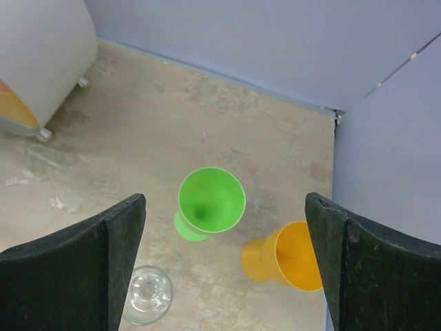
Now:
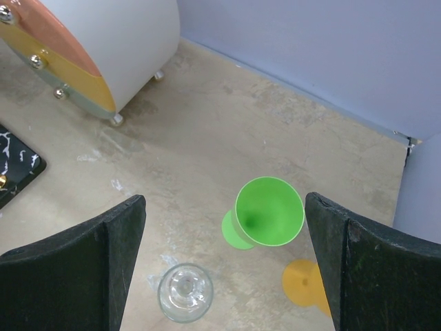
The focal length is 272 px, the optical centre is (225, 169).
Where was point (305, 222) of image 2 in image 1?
[254, 203]
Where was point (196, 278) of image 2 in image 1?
[157, 279]
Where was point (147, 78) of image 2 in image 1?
[69, 88]
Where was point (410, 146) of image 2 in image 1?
[337, 117]
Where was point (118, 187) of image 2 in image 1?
[59, 205]
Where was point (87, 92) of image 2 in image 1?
[0, 110]
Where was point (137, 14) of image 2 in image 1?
[41, 20]
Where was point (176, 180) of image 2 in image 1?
[120, 186]
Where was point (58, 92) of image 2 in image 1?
out of view
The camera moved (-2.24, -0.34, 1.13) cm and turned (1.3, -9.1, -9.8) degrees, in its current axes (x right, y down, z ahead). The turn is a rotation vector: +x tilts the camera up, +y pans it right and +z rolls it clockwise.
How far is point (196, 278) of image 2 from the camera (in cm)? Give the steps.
Same point in image 1: (157, 279)
Lens distortion: small
With the camera's turn undone = (157, 279) rotated by (-1.3, 9.1, 9.8) degrees = (183, 273)
Shift in x = 183 - 196 = -13 px
Pixels from centre = 183 - 225 = -42 px
Depth = (focal length × move right - pixels from centre × move ahead) / shift = (272 × (-2.24) - (-42) × 1.13) / (-13) = (-609.28 - (-47.46)) / (-13) = -561.82 / (-13) = 43.2 cm
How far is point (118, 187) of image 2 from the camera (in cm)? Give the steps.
Same point in image 1: (59, 205)
Lens distortion: small
With the camera's turn undone = (59, 205) rotated by (-1.3, 9.1, 9.8) degrees = (109, 185)
Shift in x = 109 - 118 = -9 px, too small to triangulate
Estimated depth ≈ 46.8 cm
